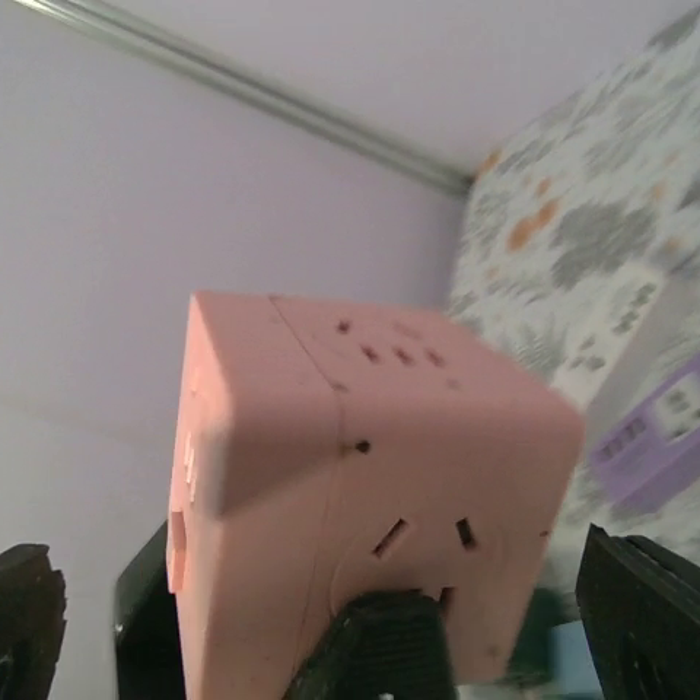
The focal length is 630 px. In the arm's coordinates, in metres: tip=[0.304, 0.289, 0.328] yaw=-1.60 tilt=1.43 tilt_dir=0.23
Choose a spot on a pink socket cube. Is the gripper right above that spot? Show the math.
Pink socket cube: pixel (379, 448)
Going straight down, the gripper lands at: (333, 578)
Offset right in the picture ≈ 0.020 m
Offset up in the picture ≈ 0.010 m
Picture right, in the arm's axes = (cos(yaw), sin(yaw)) = (cos(-1.60), sin(-1.60)) = (-0.029, -1.000)
Picture up, in the arm's axes = (-sin(yaw), cos(yaw)) = (1.000, -0.029)
Move = offset right * picture right + offset up * picture up = 0.020 * (-0.029, -1.000) + 0.010 * (1.000, -0.029) = (0.009, -0.020) m
Goal = tip + move = (0.304, 0.289) + (0.009, -0.020) = (0.313, 0.269) m
Length of the move = sqrt(0.009^2 + (-0.020)^2) = 0.022 m
Lined up (within 0.02 m)? 0.022 >= 0.02, so no
